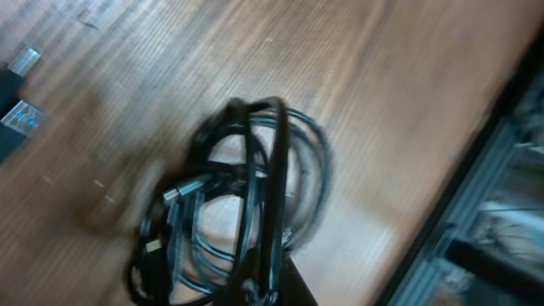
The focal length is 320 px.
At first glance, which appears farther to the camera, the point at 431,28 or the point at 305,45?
the point at 431,28

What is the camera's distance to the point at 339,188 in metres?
0.26

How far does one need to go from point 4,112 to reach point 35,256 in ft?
0.25

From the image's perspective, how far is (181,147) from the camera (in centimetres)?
18.8

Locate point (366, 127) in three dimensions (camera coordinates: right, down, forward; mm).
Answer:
(77, -21, 258)

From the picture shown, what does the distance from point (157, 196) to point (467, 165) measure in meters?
0.31

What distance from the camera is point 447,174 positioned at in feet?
1.09

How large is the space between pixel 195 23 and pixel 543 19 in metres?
0.39

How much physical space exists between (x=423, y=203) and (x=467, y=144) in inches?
3.24

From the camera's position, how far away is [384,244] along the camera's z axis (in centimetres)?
30.9

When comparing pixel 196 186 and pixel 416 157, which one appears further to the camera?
pixel 416 157

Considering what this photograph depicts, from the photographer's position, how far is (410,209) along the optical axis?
12.48 inches

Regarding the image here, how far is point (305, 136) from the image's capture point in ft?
0.76

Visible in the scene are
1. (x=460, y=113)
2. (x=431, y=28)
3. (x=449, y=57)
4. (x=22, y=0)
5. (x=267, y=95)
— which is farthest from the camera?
(x=460, y=113)

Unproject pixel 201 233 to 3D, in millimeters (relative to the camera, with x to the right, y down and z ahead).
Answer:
(-45, 52, 203)

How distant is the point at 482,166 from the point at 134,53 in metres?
0.34

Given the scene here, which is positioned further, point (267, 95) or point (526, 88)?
point (526, 88)

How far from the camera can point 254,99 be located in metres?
0.20

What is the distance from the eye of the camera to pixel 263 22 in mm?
193

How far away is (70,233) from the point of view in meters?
0.17

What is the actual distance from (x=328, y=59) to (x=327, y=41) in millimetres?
12

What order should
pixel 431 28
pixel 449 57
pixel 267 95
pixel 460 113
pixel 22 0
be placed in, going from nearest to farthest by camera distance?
pixel 22 0 < pixel 267 95 < pixel 431 28 < pixel 449 57 < pixel 460 113

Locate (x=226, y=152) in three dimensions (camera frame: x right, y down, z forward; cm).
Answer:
(-2.8, 0.0, 19.9)
